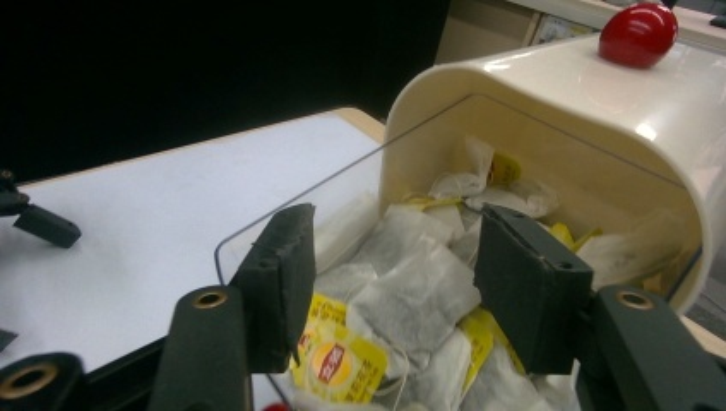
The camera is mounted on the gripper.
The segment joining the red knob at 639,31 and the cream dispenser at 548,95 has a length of 2.5 inches.
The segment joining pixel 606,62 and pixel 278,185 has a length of 12.6 inches.
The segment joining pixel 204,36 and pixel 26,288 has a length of 26.8 inches.
